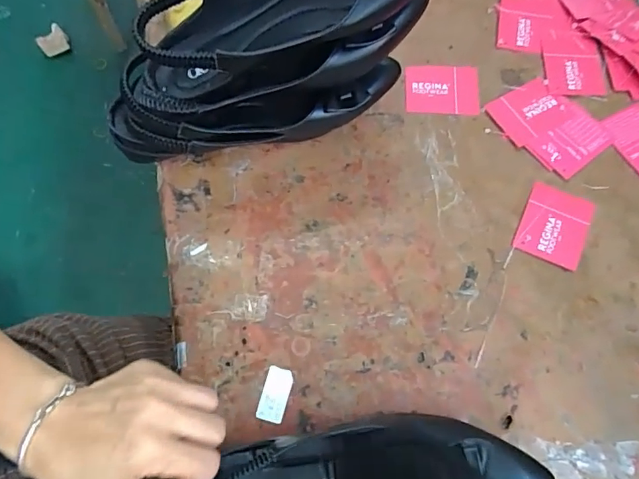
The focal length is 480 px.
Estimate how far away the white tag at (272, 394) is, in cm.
37.4
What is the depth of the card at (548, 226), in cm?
42.5
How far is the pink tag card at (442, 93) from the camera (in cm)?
47.8
